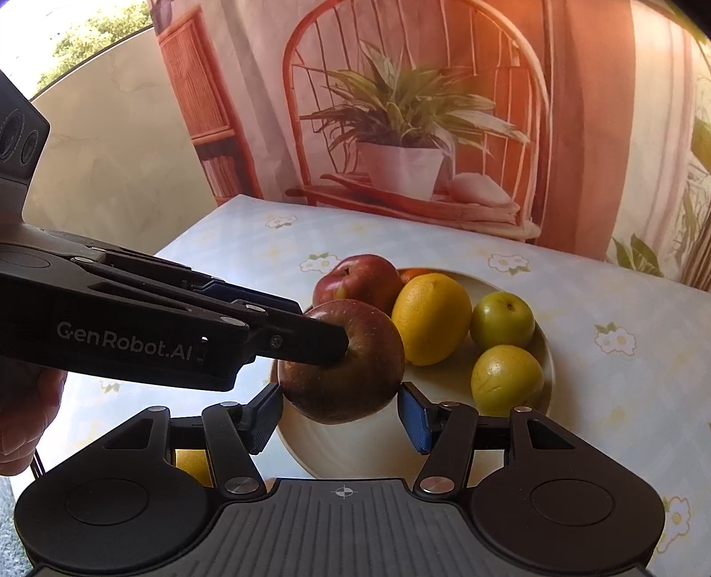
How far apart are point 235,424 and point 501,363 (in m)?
0.15

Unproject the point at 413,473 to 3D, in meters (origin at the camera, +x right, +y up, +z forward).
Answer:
(0.043, -0.100, 0.182)

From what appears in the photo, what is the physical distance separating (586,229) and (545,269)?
168mm

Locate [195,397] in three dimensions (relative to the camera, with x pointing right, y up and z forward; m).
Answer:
(-0.126, -0.075, 0.261)

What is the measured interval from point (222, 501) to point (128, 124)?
3.430ft

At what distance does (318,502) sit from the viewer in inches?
2.04

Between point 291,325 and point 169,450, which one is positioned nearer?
point 169,450

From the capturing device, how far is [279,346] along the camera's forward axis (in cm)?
12.0

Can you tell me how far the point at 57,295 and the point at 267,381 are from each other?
0.713ft

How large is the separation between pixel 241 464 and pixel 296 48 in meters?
0.55

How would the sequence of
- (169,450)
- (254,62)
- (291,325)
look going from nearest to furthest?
1. (169,450)
2. (291,325)
3. (254,62)

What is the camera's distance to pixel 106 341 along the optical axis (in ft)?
0.20

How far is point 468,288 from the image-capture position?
25.7 centimetres

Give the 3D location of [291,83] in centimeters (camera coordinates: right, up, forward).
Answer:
(-8.2, 36.9, 44.6)

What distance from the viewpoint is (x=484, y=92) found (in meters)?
0.32

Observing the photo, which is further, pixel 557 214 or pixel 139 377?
pixel 557 214

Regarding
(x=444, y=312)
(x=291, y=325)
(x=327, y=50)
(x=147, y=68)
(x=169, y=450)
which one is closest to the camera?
(x=169, y=450)

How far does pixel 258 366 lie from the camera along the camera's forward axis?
0.27 meters

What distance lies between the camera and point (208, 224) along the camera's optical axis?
0.52 m

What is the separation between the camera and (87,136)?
650 mm

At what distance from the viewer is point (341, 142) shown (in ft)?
1.61

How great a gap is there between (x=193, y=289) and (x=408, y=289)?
13.6 cm

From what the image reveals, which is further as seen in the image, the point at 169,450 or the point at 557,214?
the point at 557,214
